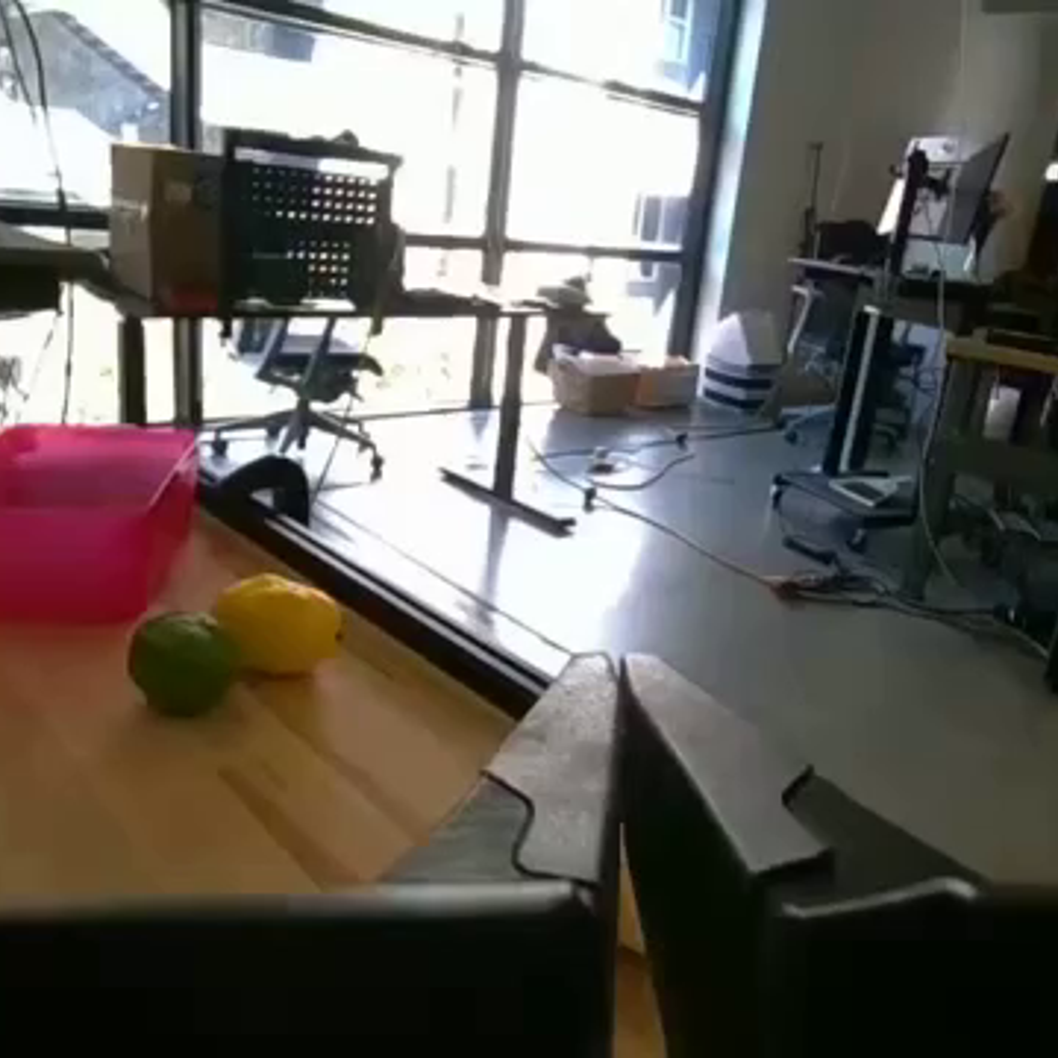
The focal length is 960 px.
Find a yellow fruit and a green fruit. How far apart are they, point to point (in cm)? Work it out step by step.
Yellow fruit: pixel (277, 615), depth ≈ 47.1 cm
Green fruit: pixel (186, 662), depth ≈ 43.4 cm
Offset across the image ≈ 3.6 cm
Depth offset = 47.1 - 43.4 = 3.7 cm
Total distance = √(offset across the image² + depth offset²) = √(3.6² + 3.7²) = 5.2 cm
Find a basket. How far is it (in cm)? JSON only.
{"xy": [48, 518], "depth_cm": 49.4}
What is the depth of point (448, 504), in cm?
363.2
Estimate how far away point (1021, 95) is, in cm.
445.2
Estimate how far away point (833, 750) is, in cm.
219.1
